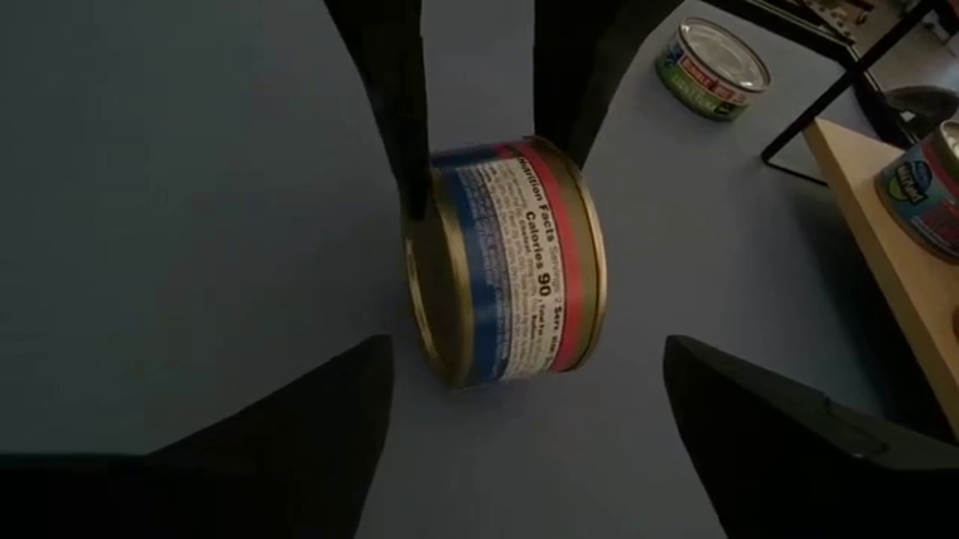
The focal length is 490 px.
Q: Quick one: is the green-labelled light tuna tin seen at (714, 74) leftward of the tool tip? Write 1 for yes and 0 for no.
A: 0
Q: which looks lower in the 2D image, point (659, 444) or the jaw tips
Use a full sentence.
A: Point (659, 444) is lower in the 2D image.
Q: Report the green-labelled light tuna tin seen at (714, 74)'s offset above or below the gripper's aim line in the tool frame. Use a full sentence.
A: In the end effector's frame, the vertical correction needed to align with the green-labelled light tuna tin seen at (714, 74) is 67 millimeters up.
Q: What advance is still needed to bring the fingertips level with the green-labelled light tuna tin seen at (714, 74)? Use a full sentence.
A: The gripper's remaining advance to be level with the green-labelled light tuna tin seen at (714, 74) is 288 millimeters.
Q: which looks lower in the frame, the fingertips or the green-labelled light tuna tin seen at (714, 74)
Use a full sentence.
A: The fingertips are lower in the frame.
